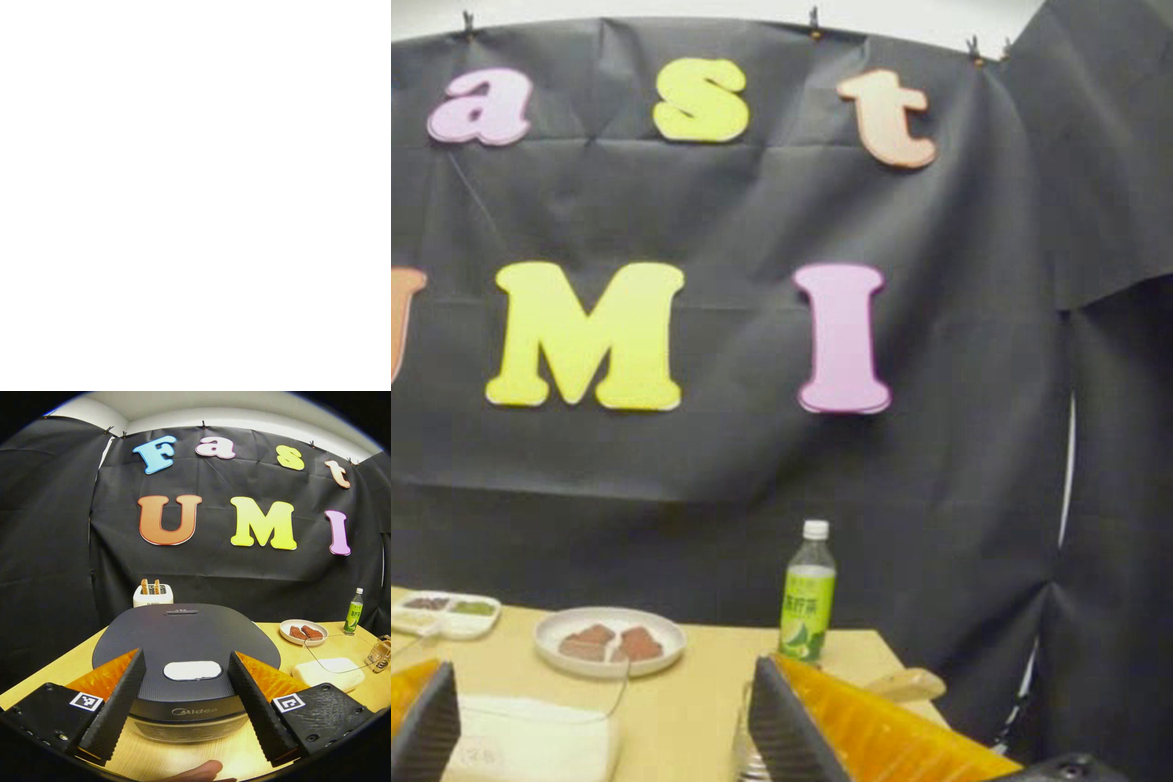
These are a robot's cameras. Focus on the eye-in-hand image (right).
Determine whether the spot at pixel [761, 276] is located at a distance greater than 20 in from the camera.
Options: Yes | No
Yes
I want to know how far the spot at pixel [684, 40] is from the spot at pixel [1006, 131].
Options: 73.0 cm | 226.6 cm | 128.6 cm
73.0 cm
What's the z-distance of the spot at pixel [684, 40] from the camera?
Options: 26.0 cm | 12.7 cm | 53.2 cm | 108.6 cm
108.6 cm
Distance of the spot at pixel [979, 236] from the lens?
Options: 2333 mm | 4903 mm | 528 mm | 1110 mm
1110 mm
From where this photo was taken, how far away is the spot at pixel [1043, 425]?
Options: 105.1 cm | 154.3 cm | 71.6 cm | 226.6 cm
105.1 cm
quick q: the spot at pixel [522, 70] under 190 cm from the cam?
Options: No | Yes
Yes
